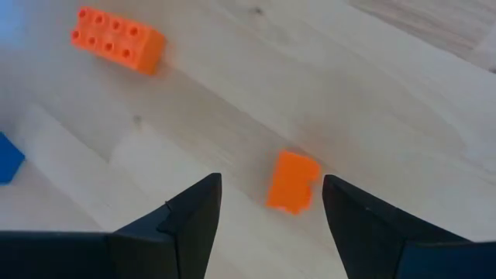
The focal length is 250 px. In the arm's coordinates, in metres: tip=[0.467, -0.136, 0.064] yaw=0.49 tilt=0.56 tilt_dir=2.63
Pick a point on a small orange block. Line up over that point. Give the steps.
Small orange block: pixel (297, 170)
Going straight down, the gripper lands at: (291, 182)
Offset right in the image ≈ 0.003 m
Offset up in the image ≈ 0.006 m
Image right, in the arm's axes = (cos(yaw), sin(yaw)) = (cos(0.49), sin(0.49)) = (0.882, 0.471)
Image up, in the arm's axes = (-sin(yaw), cos(yaw)) = (-0.471, 0.882)
Move = offset right * image right + offset up * image up = 0.003 * (0.882, 0.471) + 0.006 * (-0.471, 0.882) = (0.000, 0.007) m
Goal = tip + move = (0.467, -0.136) + (0.000, 0.007) = (0.467, -0.129) m
Distance to move = sqrt(0.000^2 + 0.007^2) = 0.007 m
Lined up before the move (within 0.02 m)? 0.007 < 0.02, so yes
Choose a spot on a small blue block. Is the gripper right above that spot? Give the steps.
Small blue block: pixel (11, 155)
Going straight down, the gripper lands at: (291, 182)
Offset right in the image ≈ -0.248 m
Offset up in the image ≈ 0.021 m
Image right, in the arm's axes = (cos(yaw), sin(yaw)) = (cos(0.49), sin(0.49)) = (0.882, 0.471)
Image up, in the arm's axes = (-sin(yaw), cos(yaw)) = (-0.471, 0.882)
Move = offset right * image right + offset up * image up = -0.248 * (0.882, 0.471) + 0.021 * (-0.471, 0.882) = (-0.229, -0.098) m
Goal = tip + move = (0.467, -0.136) + (-0.229, -0.098) = (0.238, -0.234) m
Distance to move = sqrt((-0.229)^2 + (-0.098)^2) = 0.249 m
Lined up (within 0.02 m)? 0.249 >= 0.02, so no
